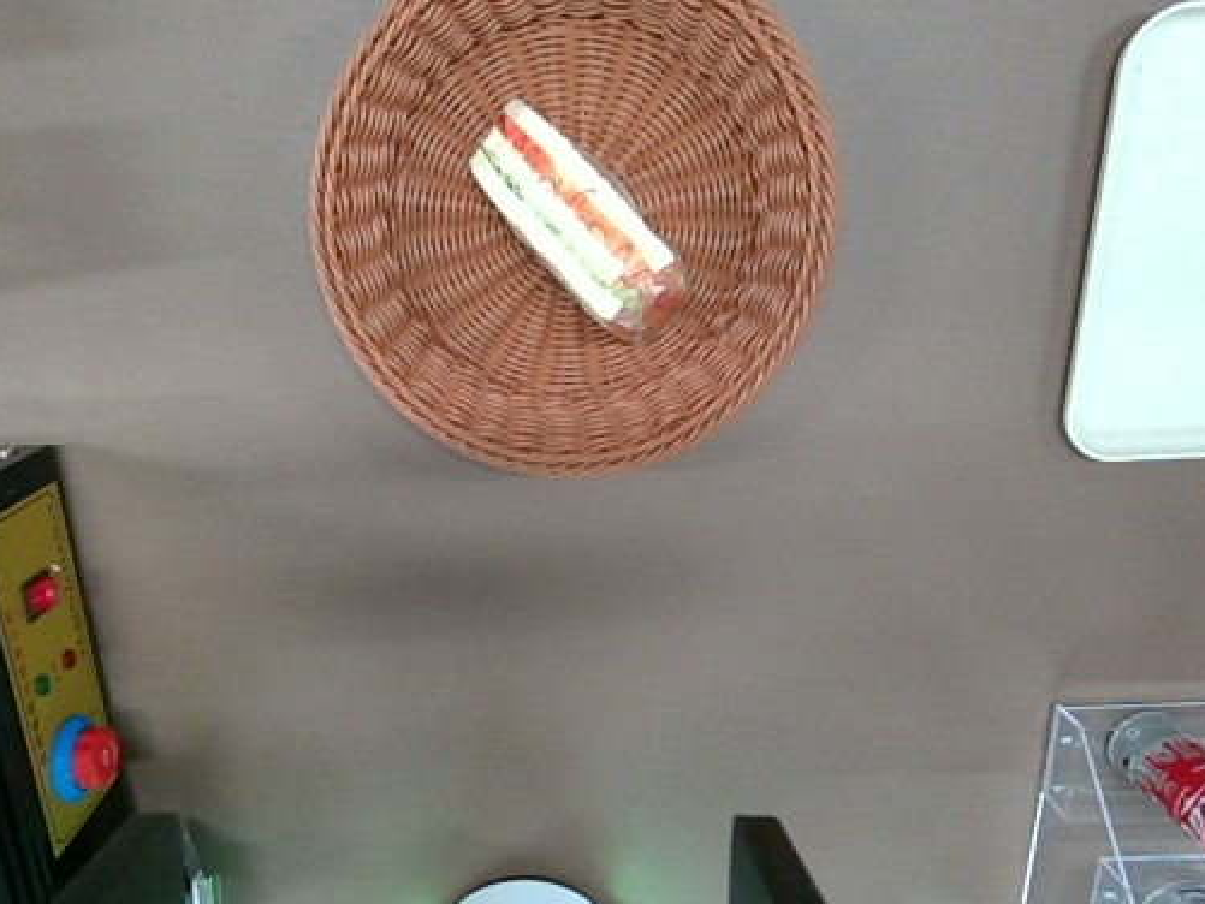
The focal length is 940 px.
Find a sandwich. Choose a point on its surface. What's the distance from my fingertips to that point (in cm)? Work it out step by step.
Where the fingertips would meet: pixel (464, 830), depth ≈ 16.3 cm
Sandwich: pixel (576, 215), depth ≈ 47.7 cm
Ahead = object depth − fingertip depth = 47.7 − 16.3 = 31.4 cm
Right of the fingertips ≈ 3.4 cm
Down from the fingertips ≈ -21.5 cm
Distance = √(ahead² + right² + down²) = √(31.4² + 3.4² + (-21.5)²) = 38.2 cm
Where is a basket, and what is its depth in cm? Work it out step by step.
Position in the image: (407, 304)
Edges: (311, 209), (835, 209)
Apparent span = 835 − 311 = 524 px
Real span ≈ 29.1 cm
Distance = focal length × real span / apparent span = 940 × 29.1 / 524 = 52.2 cm
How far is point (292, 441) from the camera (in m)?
0.62
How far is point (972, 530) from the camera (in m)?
0.64
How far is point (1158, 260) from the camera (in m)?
0.57
